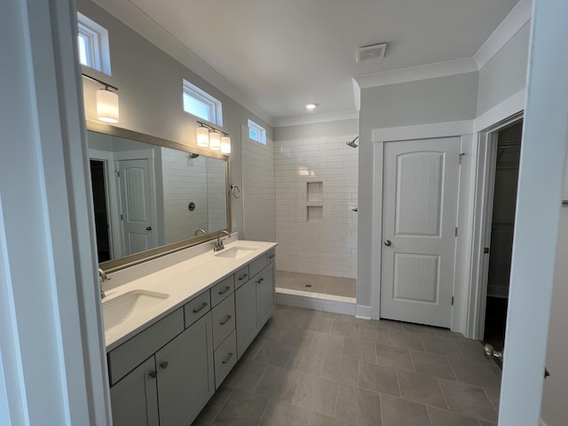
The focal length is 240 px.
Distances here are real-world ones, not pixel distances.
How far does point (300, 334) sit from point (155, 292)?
1577 mm

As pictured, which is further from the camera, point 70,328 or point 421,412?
point 421,412

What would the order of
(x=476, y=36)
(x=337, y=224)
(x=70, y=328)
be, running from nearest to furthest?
(x=70, y=328)
(x=476, y=36)
(x=337, y=224)

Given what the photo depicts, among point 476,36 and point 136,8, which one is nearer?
point 136,8

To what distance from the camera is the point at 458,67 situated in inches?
87.4

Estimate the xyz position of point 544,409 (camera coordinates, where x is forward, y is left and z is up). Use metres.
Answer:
(1.35, -1.44, -1.08)

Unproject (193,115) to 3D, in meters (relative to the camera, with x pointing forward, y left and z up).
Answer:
(2.21, 0.82, 0.88)

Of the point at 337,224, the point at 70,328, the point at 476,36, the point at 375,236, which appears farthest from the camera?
the point at 337,224

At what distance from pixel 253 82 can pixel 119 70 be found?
1.40 metres

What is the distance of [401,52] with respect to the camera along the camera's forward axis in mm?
2066

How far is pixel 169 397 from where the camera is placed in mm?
1271

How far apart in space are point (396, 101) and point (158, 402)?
9.69 ft

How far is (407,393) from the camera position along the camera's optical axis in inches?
68.7

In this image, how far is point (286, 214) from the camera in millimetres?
4078

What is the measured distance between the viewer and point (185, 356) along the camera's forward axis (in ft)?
4.48

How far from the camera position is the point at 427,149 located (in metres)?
2.39

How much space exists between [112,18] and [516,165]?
4329 mm

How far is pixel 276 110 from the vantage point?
354 cm

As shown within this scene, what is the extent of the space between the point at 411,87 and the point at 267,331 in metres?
2.83

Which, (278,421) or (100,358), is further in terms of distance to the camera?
(278,421)

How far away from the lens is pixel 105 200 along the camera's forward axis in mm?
1496

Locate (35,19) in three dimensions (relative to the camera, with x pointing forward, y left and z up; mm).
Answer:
(399, 405, 316)

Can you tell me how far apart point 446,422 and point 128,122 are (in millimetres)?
2802
